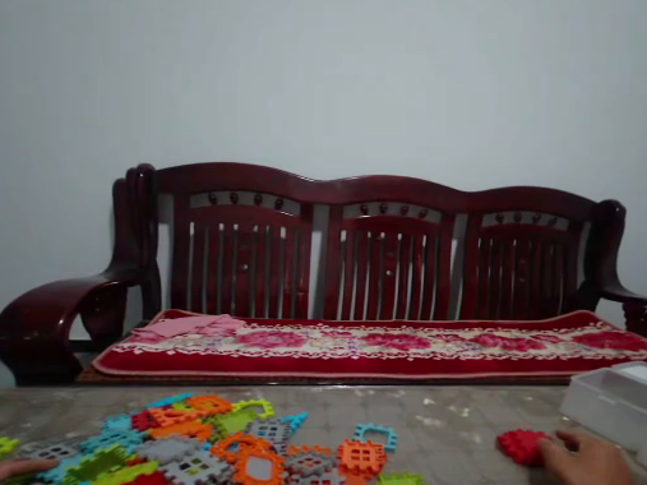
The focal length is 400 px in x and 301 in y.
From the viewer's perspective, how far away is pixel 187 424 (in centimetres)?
45.1

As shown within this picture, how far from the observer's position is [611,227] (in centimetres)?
145.3

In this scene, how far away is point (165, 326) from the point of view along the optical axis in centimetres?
117.3

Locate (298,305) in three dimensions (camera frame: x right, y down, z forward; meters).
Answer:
(-0.087, 0.290, 1.372)

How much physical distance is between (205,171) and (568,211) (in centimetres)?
129.8

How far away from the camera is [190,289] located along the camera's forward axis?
4.474 ft

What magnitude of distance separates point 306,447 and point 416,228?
1134 millimetres

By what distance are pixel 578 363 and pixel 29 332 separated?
1.287m

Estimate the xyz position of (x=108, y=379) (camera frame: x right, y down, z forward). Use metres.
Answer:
(-0.467, 0.397, 0.848)

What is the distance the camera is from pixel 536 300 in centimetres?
145.0

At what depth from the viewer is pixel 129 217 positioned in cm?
130.8

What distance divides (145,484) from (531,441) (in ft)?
1.415

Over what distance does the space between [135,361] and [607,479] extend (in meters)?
0.911

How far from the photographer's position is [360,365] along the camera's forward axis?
0.899 meters

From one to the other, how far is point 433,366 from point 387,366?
11.5 cm

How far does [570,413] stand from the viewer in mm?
507

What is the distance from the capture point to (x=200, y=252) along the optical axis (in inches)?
54.33

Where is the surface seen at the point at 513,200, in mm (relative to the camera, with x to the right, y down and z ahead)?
(678, -193, 1453)
